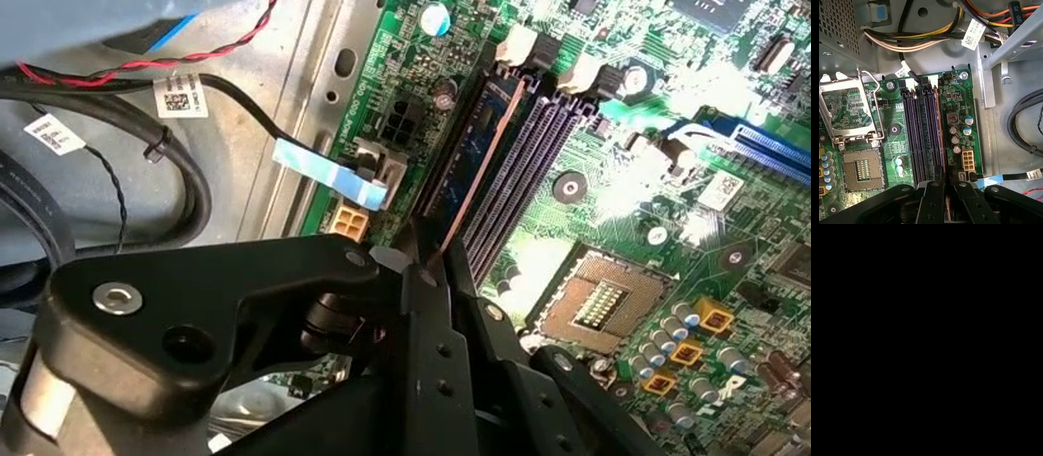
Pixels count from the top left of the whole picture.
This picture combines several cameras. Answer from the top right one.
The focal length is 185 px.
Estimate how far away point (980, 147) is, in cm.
18.9
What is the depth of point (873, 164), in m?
0.184
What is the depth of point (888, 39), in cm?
17.6
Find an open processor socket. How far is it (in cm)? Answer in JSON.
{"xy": [859, 169], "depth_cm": 18.6}
